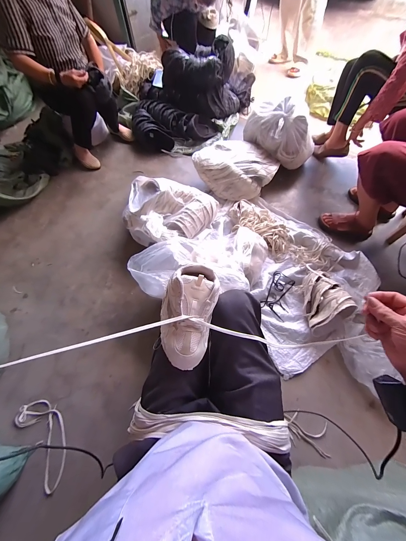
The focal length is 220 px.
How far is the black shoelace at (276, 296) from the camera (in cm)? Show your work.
Edge pixels: (288, 277), (272, 312)
Physical span ≈ 18.8 cm
Span in pixels = √((288 - 272)² + (312 - 277)²) = 38 px
Depth = focal length × physical span / span in pixels = 220 × 18.8 / 38 = 108.8 cm
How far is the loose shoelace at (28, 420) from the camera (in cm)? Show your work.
Edge pixels: (21, 405), (57, 486)
Physical span ≈ 34.5 cm
Span in pixels = √((57 - 21)² + (486 - 405)²) = 89 px
Depth = focal length × physical span / span in pixels = 220 × 34.5 / 89 = 85.3 cm
